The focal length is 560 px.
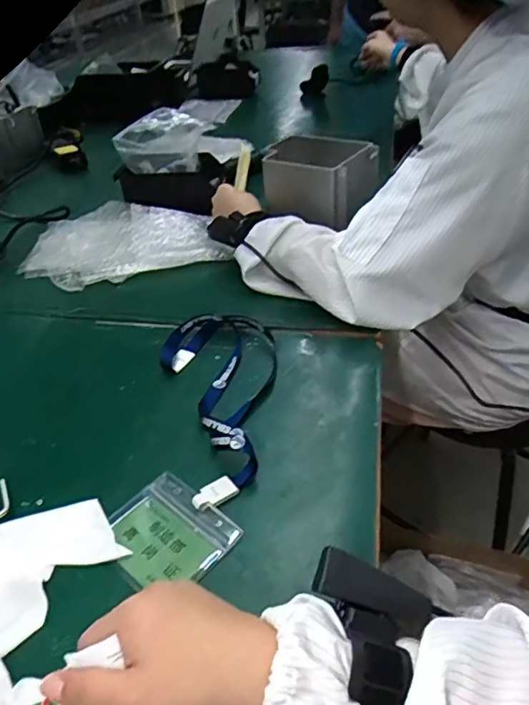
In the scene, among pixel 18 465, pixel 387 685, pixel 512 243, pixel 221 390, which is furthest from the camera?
pixel 512 243

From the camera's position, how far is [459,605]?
0.911 m

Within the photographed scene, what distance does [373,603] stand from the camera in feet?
1.109

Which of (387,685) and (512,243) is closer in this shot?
(387,685)

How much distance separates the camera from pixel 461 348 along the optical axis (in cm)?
81.0

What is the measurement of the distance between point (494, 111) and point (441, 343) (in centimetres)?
35.8

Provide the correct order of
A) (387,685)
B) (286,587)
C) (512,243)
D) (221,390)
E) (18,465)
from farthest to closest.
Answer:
(512,243), (221,390), (18,465), (286,587), (387,685)

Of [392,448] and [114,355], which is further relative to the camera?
[392,448]

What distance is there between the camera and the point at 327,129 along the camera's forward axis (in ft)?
4.519

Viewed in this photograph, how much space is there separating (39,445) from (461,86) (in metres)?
0.590

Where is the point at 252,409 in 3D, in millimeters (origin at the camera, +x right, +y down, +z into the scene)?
(-12, 56, 555)

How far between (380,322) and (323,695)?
16.60 inches

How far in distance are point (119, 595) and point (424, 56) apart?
961mm

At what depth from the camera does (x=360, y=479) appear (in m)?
0.475

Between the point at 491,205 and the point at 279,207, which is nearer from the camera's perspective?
the point at 491,205

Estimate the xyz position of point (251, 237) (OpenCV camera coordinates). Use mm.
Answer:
(-16, -150, 734)

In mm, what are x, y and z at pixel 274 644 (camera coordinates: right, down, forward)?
(5, 157, 301)

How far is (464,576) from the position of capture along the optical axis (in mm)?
926

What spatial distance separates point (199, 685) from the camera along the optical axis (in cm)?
28.5

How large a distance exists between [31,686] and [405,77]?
3.494ft

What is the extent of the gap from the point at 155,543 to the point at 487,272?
513 millimetres

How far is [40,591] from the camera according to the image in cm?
41.3

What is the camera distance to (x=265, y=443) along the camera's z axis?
512 mm
